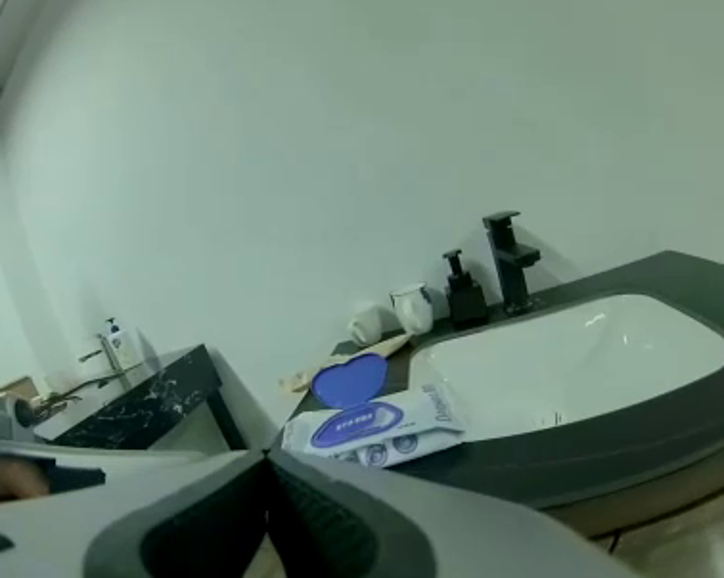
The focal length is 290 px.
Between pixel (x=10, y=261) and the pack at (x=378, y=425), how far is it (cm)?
182.2 centimetres
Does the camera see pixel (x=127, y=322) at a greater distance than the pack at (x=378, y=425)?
Yes
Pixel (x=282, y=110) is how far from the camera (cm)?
60.3 centimetres
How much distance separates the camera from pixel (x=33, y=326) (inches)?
32.0 inches
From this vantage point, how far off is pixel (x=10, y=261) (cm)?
75.5 centimetres
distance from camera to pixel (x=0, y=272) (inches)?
27.6 inches
